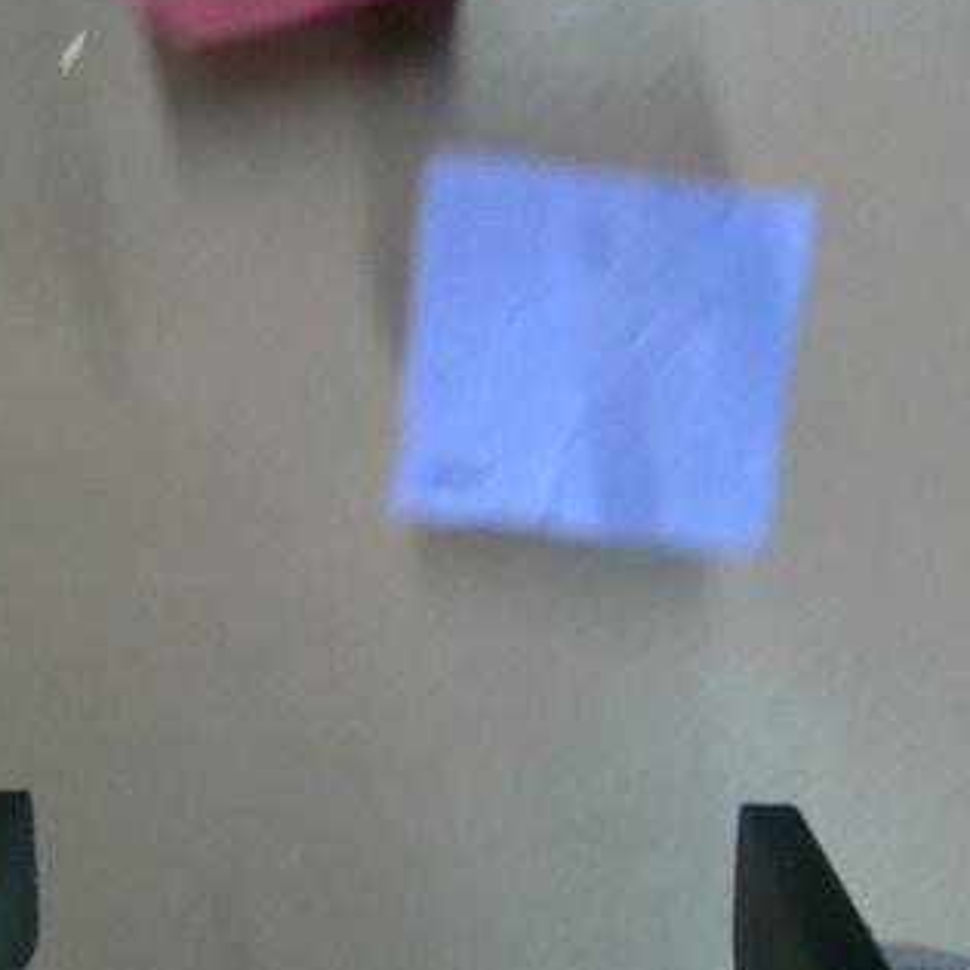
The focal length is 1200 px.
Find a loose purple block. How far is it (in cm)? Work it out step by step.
Pixel: (598, 355)
Edge pixels: (409, 332), (791, 377)
Size in pixels = √((791 − 409)² + (377 − 332)²) = 385 px
Actual size ≈ 6.2 cm
Depth = focal length × actual size ÷ size in pixels = 1200 × 6.2 ÷ 385 = 19.3 cm
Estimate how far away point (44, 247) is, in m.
0.255
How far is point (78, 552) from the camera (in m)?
0.265
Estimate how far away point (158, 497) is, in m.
0.262
